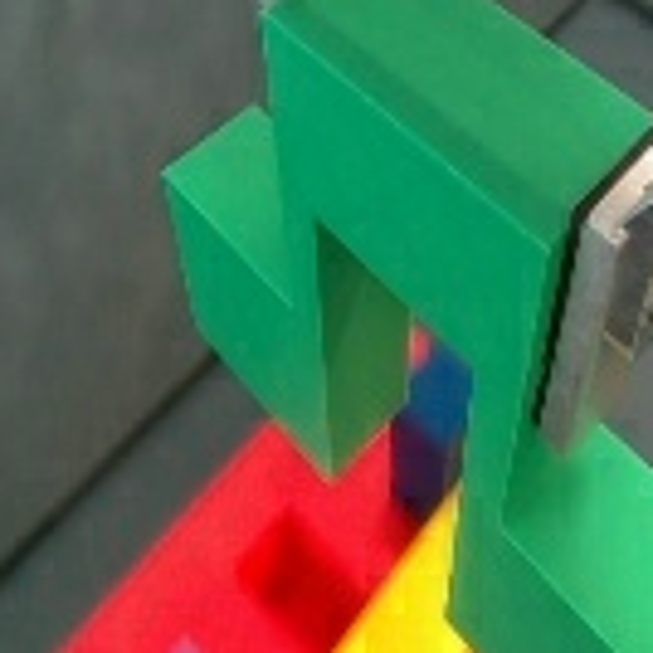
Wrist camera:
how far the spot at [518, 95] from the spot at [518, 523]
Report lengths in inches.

~2.6 inches

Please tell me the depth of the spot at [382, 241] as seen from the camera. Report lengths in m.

~0.148 meters

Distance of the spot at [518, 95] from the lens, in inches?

~5.2 inches

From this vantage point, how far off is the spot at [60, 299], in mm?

~423 millimeters

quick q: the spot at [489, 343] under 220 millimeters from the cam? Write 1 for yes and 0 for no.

1

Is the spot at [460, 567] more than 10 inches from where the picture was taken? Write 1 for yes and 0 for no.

0

